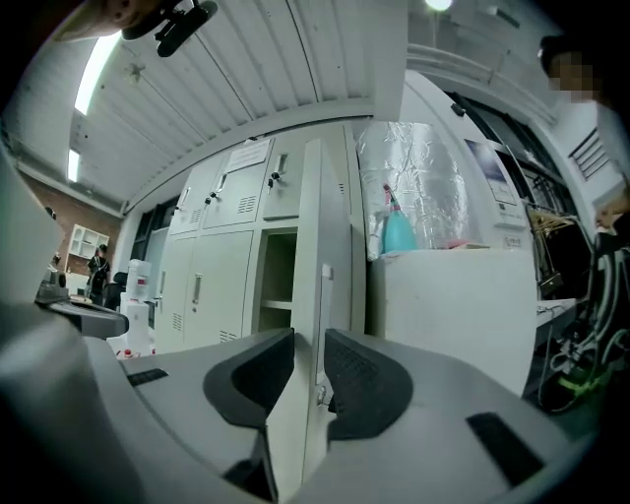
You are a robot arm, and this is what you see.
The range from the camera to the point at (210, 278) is 44.6 cm.
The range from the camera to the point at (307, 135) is 51.2 cm.
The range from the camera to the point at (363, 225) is 37.3 cm.
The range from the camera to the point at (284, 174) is 46.9 cm.
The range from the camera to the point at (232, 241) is 45.8 cm.
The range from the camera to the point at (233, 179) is 54.5 cm.
